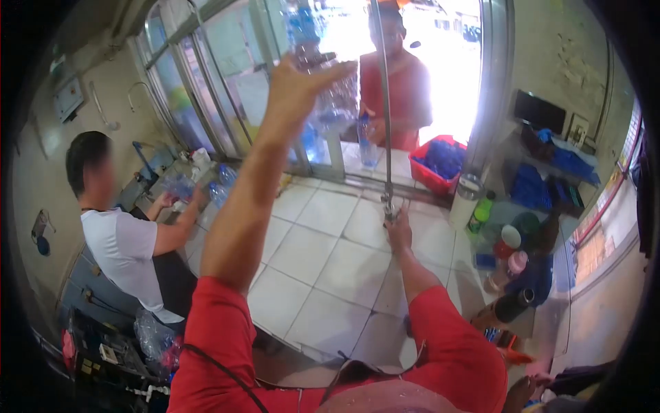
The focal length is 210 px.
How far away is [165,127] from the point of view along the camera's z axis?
1309 mm

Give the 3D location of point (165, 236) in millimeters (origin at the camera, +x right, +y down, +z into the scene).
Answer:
(-651, 130, 631)

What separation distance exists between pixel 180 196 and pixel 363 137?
984 mm

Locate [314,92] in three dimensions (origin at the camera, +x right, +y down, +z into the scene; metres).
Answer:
(-0.018, -0.117, 0.200)

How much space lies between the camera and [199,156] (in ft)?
3.99

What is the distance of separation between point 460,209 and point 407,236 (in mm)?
211

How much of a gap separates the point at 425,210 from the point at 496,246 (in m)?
0.31

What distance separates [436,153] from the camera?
0.82 meters

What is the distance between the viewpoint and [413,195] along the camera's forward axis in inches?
31.62

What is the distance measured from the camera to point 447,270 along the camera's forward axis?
0.58 meters

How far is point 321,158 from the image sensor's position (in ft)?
3.36

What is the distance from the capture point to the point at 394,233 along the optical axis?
66.0 centimetres

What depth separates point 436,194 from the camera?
768 mm

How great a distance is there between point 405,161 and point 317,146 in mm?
417

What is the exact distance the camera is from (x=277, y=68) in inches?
8.47

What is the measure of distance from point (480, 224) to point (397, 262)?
31.3 cm

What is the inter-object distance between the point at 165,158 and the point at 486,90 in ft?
7.45

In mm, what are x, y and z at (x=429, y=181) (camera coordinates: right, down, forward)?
(395, -88, 781)
